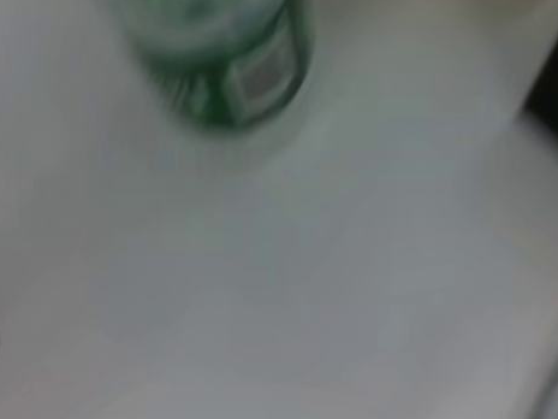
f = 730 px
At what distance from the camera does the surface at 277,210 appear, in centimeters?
29.0 cm.
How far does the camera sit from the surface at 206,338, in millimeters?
279 mm.
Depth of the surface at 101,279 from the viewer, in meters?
0.290 m.
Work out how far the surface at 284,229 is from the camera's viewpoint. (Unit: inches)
11.3 in.
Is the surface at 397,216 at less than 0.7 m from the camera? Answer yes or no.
Yes.
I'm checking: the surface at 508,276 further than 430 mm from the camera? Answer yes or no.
No.
